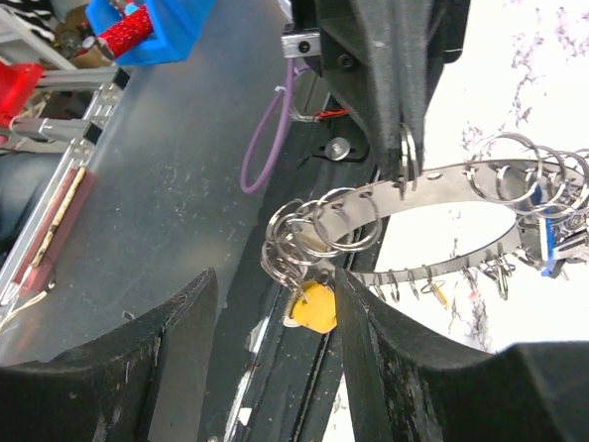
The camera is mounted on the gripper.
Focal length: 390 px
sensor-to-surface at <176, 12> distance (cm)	61.2
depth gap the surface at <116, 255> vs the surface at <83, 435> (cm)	48.9
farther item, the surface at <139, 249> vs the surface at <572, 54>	surface at <139, 249>
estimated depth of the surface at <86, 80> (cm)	73.5
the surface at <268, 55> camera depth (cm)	57.3
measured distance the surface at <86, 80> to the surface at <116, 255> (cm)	39.5
